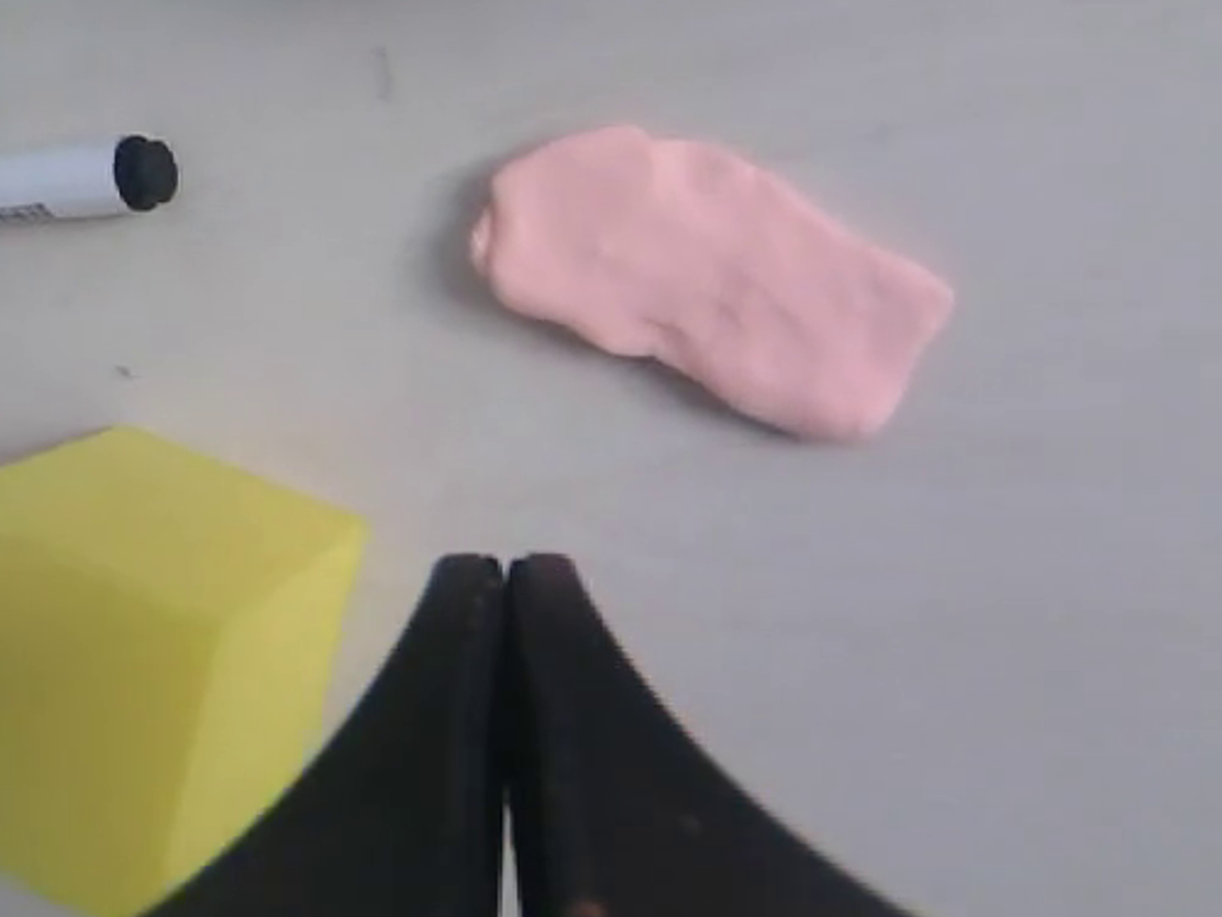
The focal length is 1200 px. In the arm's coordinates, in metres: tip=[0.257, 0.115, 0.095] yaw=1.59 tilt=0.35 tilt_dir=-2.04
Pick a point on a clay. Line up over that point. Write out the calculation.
Clay: at (669, 249)
Spot straight below the gripper: (673, 386)
Error right in the picture: about -0.001 m
Error up in the picture: about 0.027 m
Picture right, in the arm's axes = (cos(yaw), sin(yaw)) = (cos(1.59), sin(1.59)) = (-0.019, 1.000)
Picture up, in the arm's axes = (-sin(yaw), cos(yaw)) = (-1.000, -0.019)
Move = error right * picture right + error up * picture up = -0.001 * (-0.019, 1.000) + 0.027 * (-1.000, -0.019) = (-0.027, -0.002) m
New position = tip + move = (0.257, 0.115) + (-0.027, -0.002) = (0.230, 0.113) m
Length of the move = sqrt((-0.027)^2 + (-0.002)^2) = 0.027 m
Lined up to begin with (within 0.02 m)? 0.027 >= 0.02, so no
